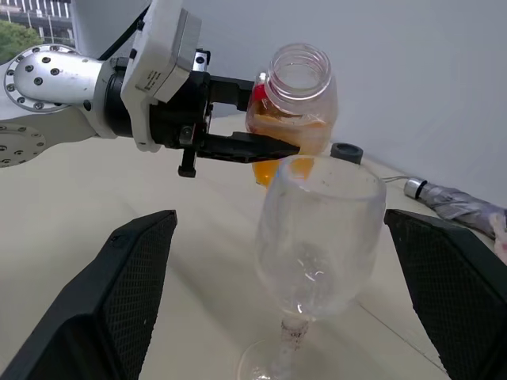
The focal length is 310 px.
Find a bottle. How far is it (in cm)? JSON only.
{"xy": [293, 106], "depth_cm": 21.6}
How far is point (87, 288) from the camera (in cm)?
6.1
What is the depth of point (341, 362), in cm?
25.5
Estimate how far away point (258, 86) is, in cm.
22.1
